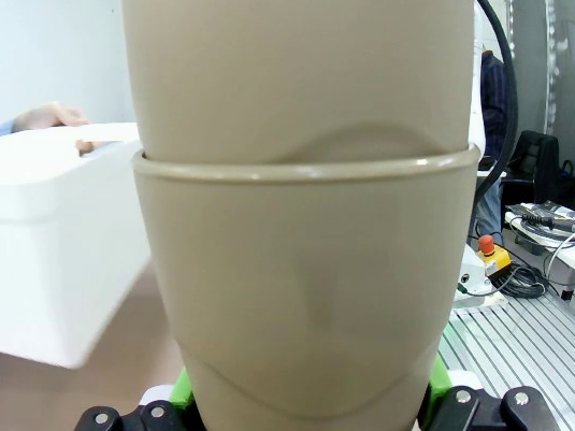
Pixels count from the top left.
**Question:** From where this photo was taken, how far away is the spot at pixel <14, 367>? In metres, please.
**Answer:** About 0.375 metres

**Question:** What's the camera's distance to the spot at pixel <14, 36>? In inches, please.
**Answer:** About 60.0 inches

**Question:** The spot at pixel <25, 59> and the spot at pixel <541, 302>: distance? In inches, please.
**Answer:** About 96.7 inches

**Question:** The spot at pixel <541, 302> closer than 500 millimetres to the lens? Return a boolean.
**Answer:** False

